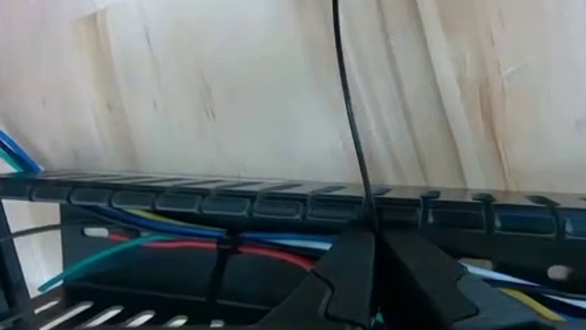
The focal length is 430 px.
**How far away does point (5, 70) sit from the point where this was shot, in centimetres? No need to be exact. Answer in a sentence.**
Point (5, 70) is at a depth of 19 cm.

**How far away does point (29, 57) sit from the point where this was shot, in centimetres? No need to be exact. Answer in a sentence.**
Point (29, 57) is at a depth of 18 cm.

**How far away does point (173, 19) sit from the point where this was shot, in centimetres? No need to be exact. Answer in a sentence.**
Point (173, 19) is at a depth of 16 cm.

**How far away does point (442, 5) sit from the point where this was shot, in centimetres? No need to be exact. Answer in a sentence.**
Point (442, 5) is at a depth of 13 cm.

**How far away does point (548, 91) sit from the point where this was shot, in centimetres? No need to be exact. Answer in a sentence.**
Point (548, 91) is at a depth of 12 cm.

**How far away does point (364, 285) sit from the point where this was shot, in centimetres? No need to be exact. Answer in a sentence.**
Point (364, 285) is at a depth of 7 cm.

